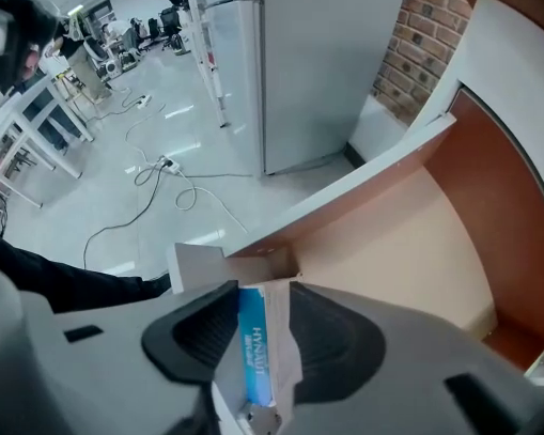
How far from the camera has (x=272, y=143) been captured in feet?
1.922

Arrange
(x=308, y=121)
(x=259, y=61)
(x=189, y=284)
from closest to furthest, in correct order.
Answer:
(x=189, y=284), (x=259, y=61), (x=308, y=121)

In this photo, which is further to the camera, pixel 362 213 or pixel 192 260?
pixel 362 213

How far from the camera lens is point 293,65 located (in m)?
0.329

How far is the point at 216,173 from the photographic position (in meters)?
0.779

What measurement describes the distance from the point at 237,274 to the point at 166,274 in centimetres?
61.1

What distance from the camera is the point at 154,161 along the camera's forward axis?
0.798 metres

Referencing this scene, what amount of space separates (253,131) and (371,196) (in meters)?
0.454

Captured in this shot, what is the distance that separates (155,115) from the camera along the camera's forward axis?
990mm

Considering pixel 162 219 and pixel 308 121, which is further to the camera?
pixel 162 219

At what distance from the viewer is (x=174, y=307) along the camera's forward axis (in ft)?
0.201

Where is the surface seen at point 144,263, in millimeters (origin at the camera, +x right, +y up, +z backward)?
(-561, -218, -594)

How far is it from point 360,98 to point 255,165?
54.4 centimetres

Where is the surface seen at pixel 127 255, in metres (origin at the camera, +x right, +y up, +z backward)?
(-0.673, -0.198, -0.595)

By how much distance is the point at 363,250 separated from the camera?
20.0cm

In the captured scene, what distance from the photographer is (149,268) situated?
58.8 cm

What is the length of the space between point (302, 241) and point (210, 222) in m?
0.554

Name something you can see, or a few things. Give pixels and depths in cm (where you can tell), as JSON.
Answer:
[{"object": "tall white cabinet", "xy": [325, 43]}, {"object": "open desk drawer", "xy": [400, 246], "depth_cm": 18.3}]
